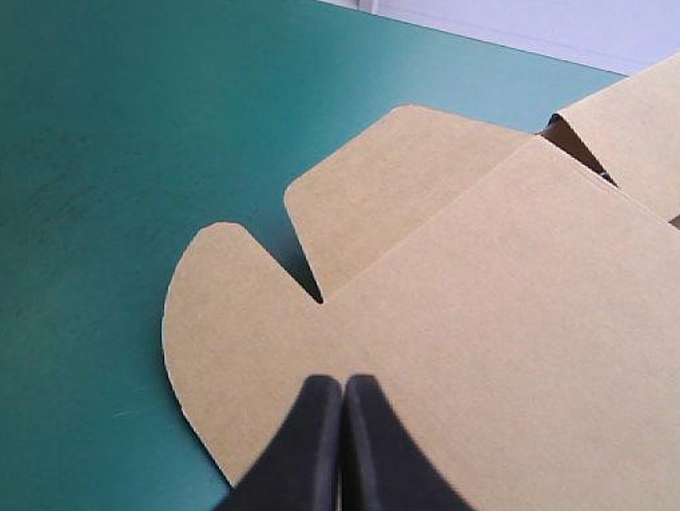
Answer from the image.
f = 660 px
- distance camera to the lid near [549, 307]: 15 inches
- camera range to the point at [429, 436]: 14 inches
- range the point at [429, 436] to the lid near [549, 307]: 4 inches
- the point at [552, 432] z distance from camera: 13 inches
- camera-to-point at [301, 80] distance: 24 inches
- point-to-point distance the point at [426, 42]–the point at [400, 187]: 12 inches
